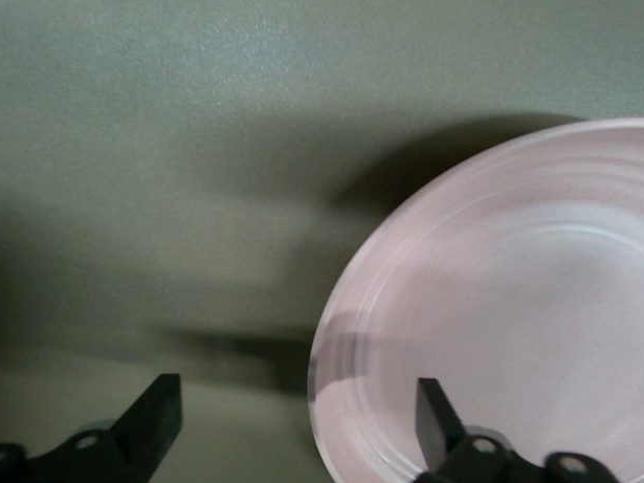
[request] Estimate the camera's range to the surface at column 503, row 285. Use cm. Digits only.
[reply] 16.2
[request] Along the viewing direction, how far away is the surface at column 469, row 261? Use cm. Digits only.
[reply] 15.9
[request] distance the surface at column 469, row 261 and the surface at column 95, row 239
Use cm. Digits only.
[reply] 14.9
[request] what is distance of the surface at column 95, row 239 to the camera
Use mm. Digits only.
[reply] 162
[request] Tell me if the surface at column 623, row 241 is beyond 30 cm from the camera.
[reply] No
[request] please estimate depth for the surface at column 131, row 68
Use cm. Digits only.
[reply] 14.2
